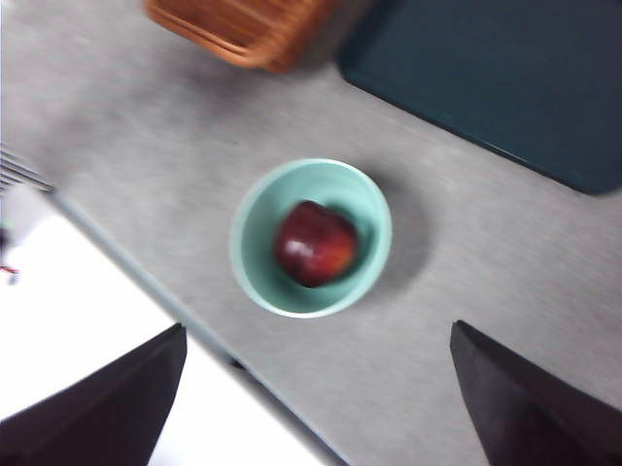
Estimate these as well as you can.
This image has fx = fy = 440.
Input: hmm, the bowl at pixel 255,263... left of my hand or right?
Output: left
Input: To grab the tray at pixel 505,87, do I steer left or right?
Output: right
Input: find the forward offset of the tray at pixel 505,87 from the fingertips along the tool axis
Output: around 10.4 in
